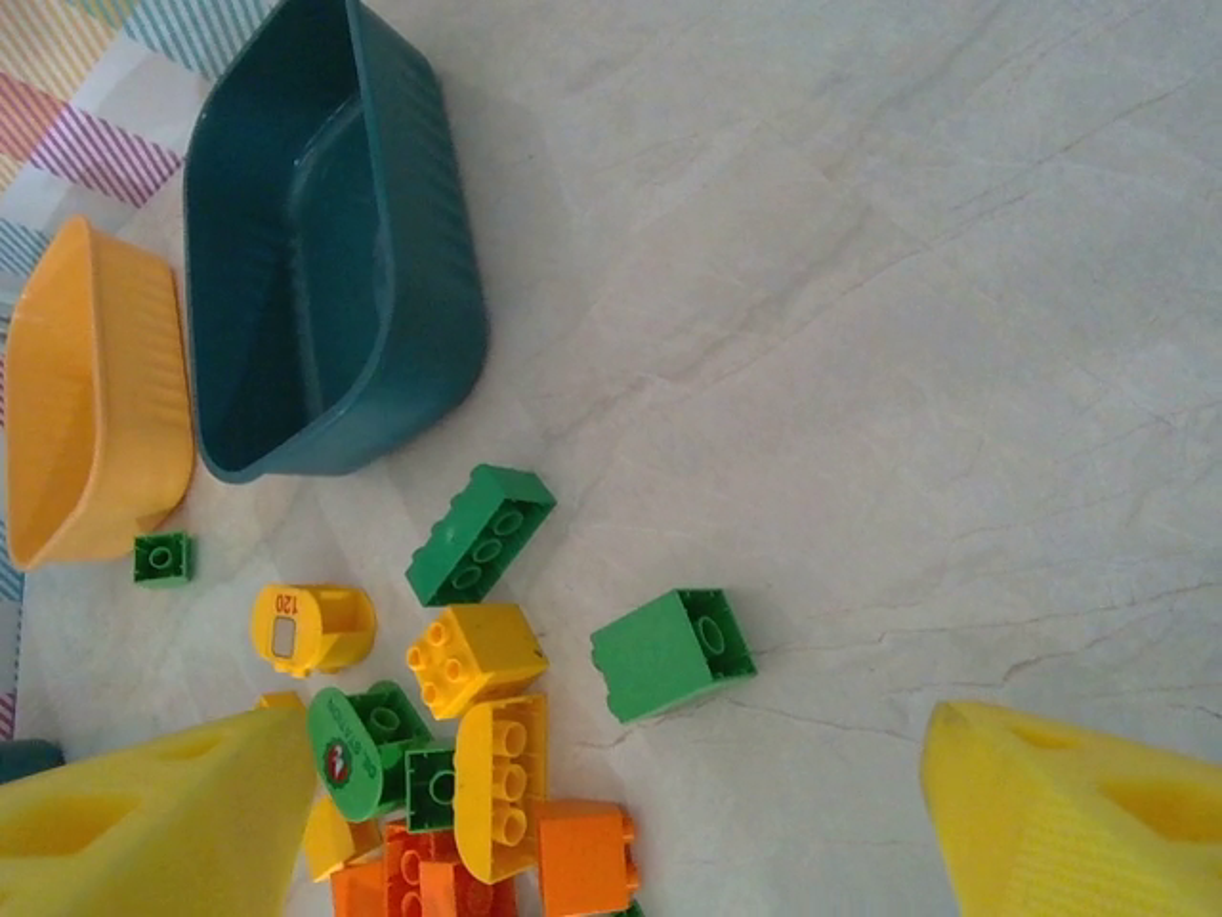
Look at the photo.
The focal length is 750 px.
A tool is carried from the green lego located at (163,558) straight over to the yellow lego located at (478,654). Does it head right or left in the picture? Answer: Right.
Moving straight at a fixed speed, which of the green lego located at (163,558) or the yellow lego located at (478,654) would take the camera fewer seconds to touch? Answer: The yellow lego.
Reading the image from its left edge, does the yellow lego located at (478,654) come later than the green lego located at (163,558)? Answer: Yes.
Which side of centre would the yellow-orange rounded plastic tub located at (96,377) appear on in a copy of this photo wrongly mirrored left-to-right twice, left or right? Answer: Left.
